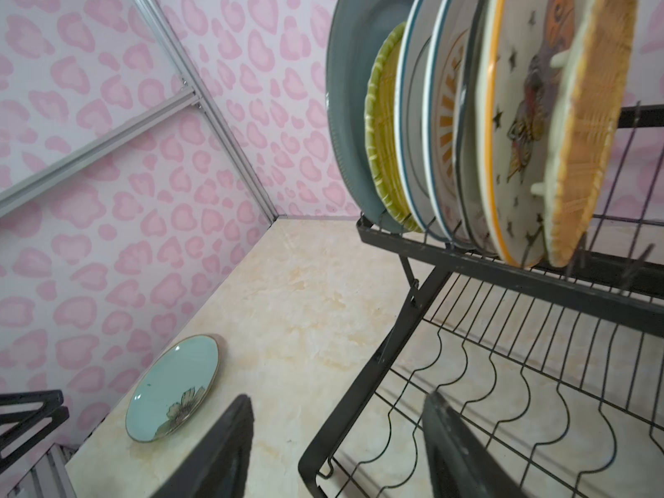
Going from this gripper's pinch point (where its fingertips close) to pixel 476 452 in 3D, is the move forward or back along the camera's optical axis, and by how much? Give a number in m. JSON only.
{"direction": "back", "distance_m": 0.031}

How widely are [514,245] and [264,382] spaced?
1.485 ft

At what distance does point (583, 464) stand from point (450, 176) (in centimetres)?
29.7

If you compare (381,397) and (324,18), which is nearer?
(381,397)

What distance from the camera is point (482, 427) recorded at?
31.4 cm

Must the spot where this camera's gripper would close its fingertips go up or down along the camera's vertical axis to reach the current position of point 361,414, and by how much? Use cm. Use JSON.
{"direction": "down", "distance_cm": 16.2}

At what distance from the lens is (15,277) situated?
53.5 centimetres

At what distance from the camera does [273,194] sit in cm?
90.9

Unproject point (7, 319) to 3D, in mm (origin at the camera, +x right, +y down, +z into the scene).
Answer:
(-612, 124, 531)

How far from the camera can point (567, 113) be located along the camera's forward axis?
4.97 inches

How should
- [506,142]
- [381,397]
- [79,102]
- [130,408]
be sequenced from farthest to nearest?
[79,102] → [130,408] → [381,397] → [506,142]

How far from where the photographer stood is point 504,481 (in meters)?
0.057

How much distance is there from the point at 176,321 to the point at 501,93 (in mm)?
849

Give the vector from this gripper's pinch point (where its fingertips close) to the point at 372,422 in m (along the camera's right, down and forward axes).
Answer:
(0.054, 0.165, 0.275)

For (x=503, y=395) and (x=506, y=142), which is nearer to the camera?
(x=506, y=142)

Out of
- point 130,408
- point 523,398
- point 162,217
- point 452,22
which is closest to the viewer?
point 452,22

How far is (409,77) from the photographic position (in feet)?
0.551

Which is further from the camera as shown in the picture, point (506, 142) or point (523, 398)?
point (523, 398)

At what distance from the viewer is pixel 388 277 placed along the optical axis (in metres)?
0.551

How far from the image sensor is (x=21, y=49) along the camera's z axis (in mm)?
521

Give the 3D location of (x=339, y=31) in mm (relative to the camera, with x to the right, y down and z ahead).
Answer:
(5, -140, 192)

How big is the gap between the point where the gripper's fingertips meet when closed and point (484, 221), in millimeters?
142

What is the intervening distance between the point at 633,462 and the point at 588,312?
220 mm

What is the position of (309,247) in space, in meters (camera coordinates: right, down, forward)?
(-0.059, -0.003, 0.730)

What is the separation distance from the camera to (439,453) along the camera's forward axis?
2.68 inches

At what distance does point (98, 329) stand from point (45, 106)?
0.442 m

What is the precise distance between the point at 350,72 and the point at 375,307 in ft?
1.246
